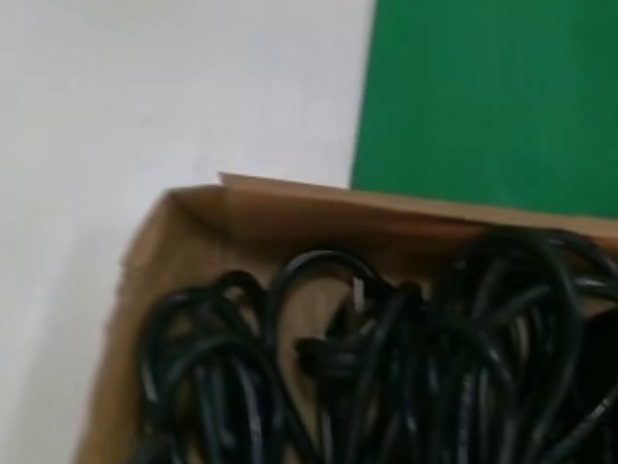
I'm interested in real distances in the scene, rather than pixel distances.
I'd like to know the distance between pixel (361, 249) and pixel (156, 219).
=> 3 inches
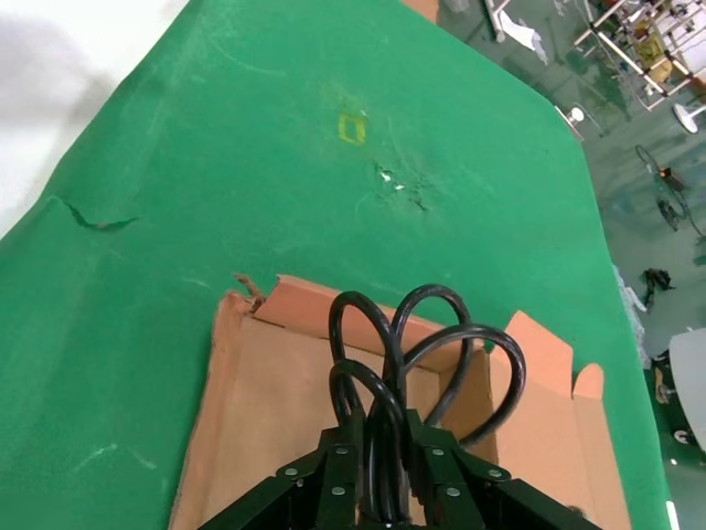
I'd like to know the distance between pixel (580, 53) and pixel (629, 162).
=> 45 inches
